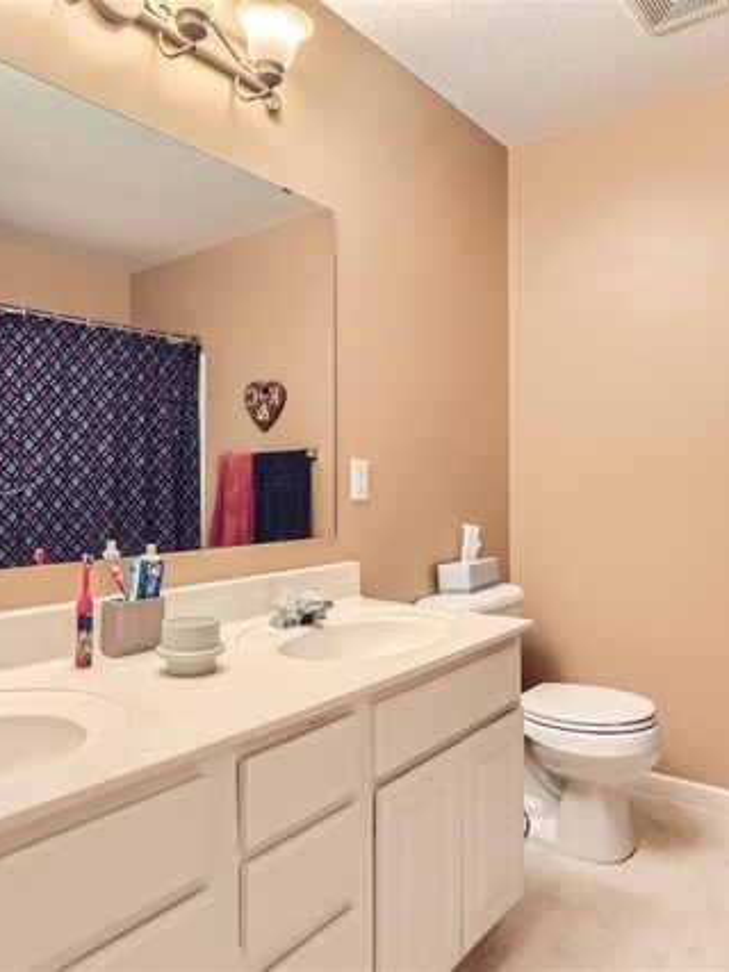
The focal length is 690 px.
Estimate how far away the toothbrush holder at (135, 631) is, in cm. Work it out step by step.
Endpoints: (96, 627), (163, 627)
True size ≈ 12.6 cm
Apparent size = 163 - 96 = 67 px
Depth = focal length × true size / apparent size = 690 × 12.6 / 67 = 129.8 cm
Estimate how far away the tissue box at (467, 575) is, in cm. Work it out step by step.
Endpoints: (435, 578), (500, 573)
True size ≈ 21.8 cm
Apparent size = √((500 - 435)² + (578 - 573)²) = 65 px
Depth = focal length × true size / apparent size = 690 × 21.8 / 65 = 231.4 cm
